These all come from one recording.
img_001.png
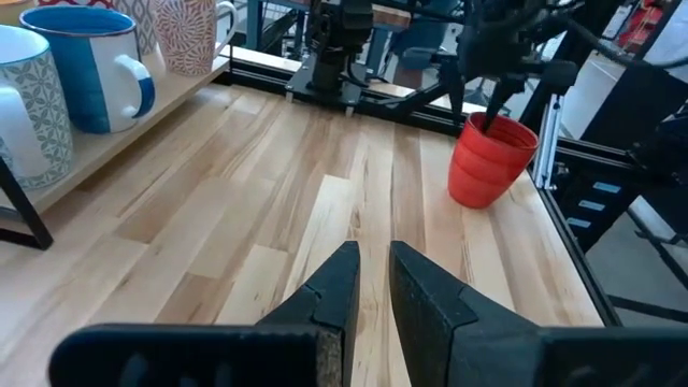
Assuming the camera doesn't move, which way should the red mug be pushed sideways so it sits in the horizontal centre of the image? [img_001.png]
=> left
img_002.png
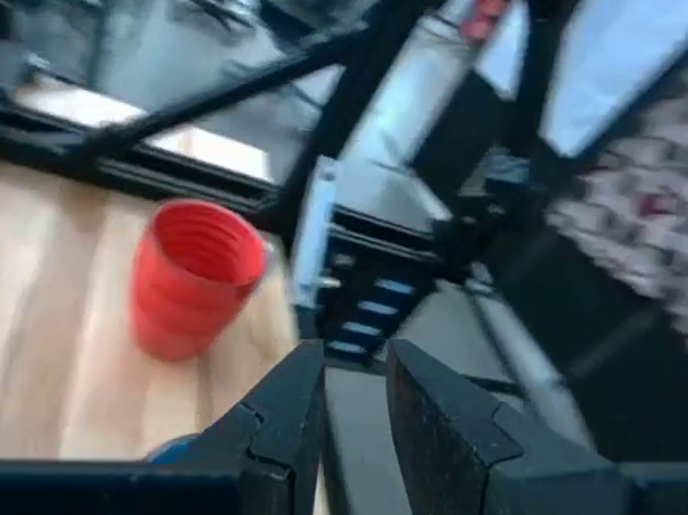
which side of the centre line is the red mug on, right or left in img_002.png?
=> left
